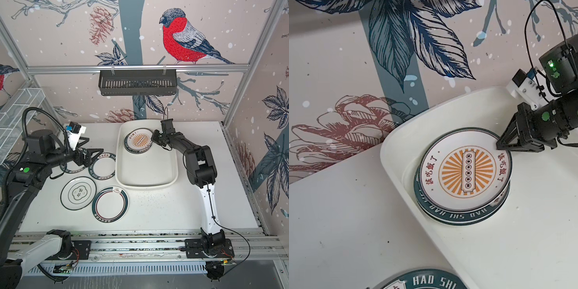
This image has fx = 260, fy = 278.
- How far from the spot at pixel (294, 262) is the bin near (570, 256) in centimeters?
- 43.8 centimeters.
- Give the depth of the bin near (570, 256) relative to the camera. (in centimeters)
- 39.7 centimeters.
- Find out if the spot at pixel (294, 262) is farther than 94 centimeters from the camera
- No.
